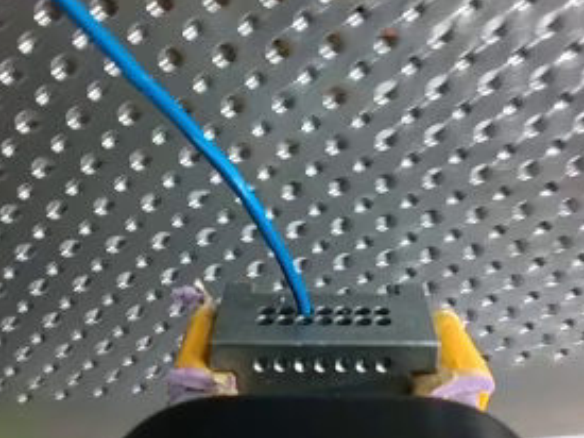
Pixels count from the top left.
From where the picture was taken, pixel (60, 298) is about 30.4 centimetres away.
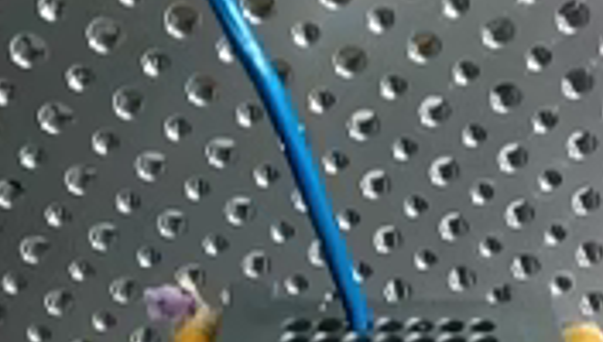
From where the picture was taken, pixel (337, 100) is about 28.1 centimetres away.
